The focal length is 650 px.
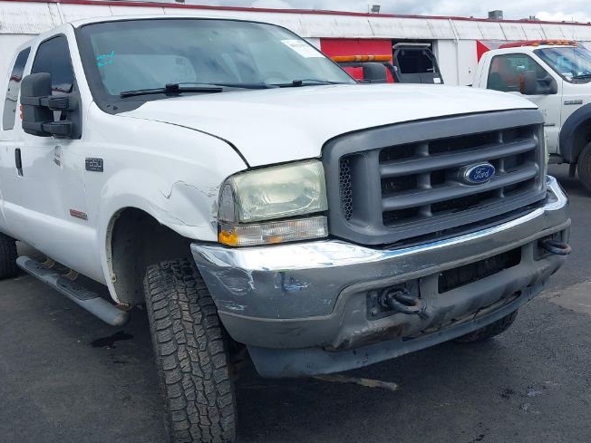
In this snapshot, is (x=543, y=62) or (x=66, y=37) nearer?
(x=66, y=37)

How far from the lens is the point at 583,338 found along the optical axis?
3755mm

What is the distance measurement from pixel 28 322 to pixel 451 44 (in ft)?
80.6

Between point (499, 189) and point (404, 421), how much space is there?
110cm

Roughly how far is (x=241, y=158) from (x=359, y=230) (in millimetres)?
490

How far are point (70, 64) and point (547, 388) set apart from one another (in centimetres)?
299

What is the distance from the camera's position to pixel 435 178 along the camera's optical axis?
2593mm

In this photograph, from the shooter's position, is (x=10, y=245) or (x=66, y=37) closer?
(x=66, y=37)

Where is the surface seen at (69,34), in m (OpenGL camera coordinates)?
(-1.29, 1.06, -3.63)

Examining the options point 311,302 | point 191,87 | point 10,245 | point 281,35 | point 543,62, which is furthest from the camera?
point 543,62

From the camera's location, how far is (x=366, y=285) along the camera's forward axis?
2269 mm

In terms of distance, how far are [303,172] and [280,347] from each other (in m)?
0.63

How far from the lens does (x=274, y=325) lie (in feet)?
7.44

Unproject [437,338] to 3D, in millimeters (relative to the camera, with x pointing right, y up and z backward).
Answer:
(578, -477, -2683)

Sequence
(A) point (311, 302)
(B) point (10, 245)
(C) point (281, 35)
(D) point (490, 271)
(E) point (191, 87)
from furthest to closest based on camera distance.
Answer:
(B) point (10, 245), (C) point (281, 35), (E) point (191, 87), (D) point (490, 271), (A) point (311, 302)

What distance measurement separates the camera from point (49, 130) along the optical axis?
3.29 metres

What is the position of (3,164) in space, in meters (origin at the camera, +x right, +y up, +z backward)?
(-2.03, 0.40, -4.44)

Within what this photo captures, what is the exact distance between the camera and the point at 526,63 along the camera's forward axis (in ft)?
27.8

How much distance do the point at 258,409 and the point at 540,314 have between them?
206cm

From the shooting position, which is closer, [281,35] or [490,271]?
[490,271]

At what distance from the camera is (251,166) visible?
89.4 inches

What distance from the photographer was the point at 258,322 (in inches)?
89.4

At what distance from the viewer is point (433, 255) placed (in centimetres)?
241
